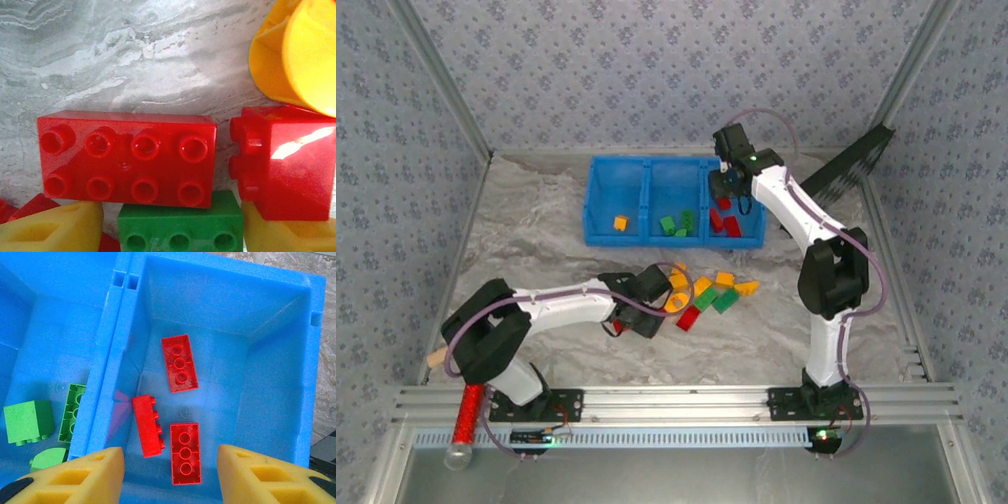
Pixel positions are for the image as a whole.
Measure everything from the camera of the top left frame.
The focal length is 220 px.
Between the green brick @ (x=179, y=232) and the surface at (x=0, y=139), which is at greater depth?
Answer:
The surface at (x=0, y=139).
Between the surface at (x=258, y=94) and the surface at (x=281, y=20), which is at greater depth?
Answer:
The surface at (x=258, y=94).
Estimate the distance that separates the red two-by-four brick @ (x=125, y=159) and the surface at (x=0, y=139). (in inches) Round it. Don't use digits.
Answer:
Three inches.
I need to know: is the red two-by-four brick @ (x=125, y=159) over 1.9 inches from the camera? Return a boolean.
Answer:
True
